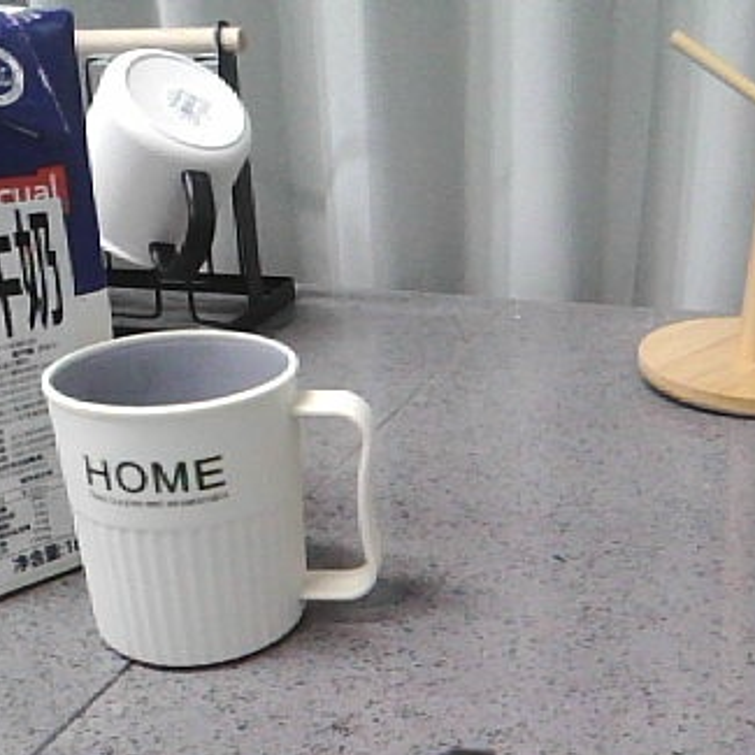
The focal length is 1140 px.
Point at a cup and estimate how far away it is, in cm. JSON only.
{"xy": [177, 423], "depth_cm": 34.6}
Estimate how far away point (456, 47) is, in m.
0.775
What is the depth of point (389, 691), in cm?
38.1
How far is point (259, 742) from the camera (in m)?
0.359
